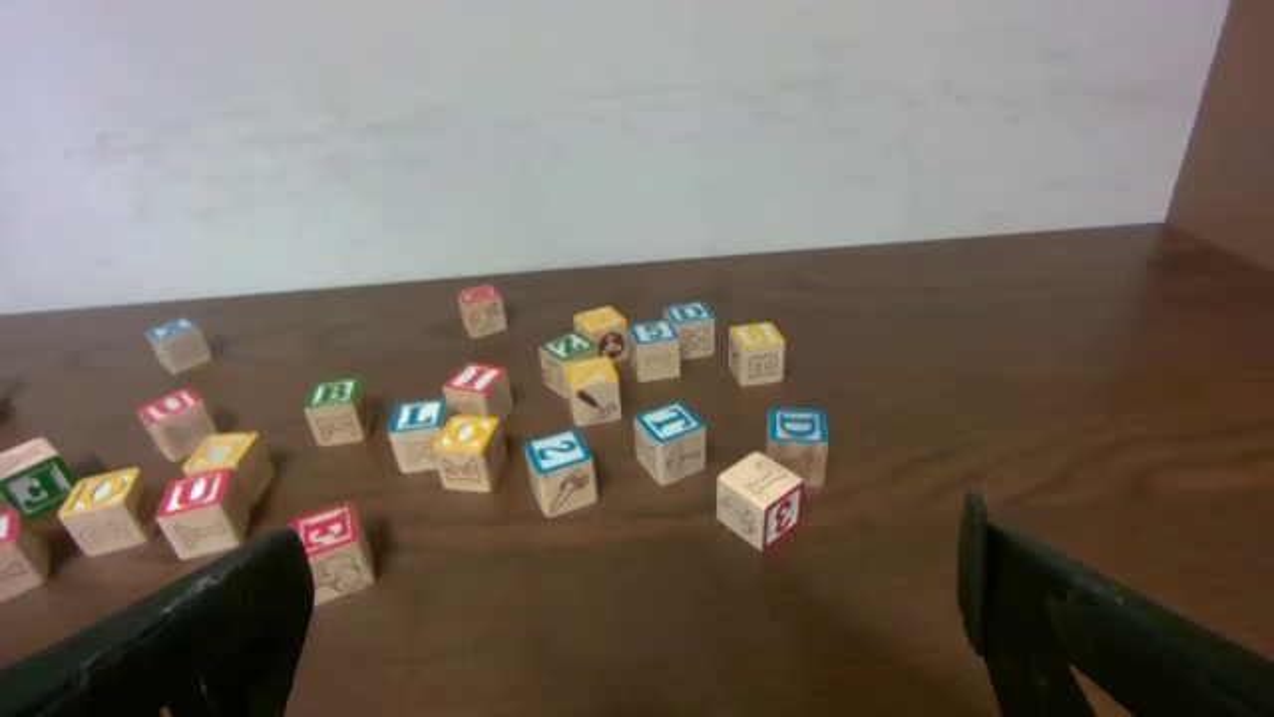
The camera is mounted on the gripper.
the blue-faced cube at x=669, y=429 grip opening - 4.0 centimetres.
